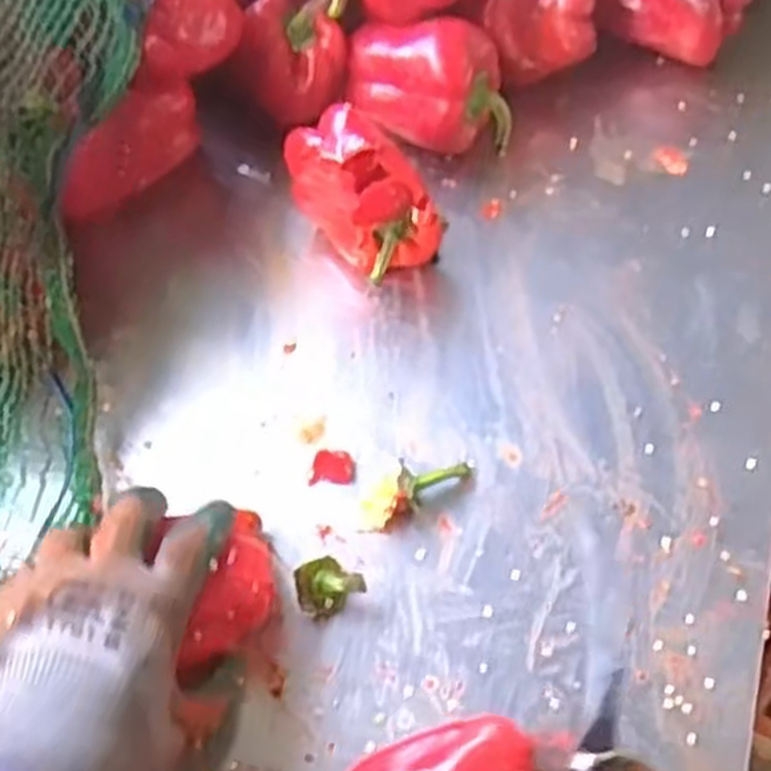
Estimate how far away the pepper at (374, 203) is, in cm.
62.1
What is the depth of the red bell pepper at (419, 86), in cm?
67.4
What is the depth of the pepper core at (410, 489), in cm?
55.3
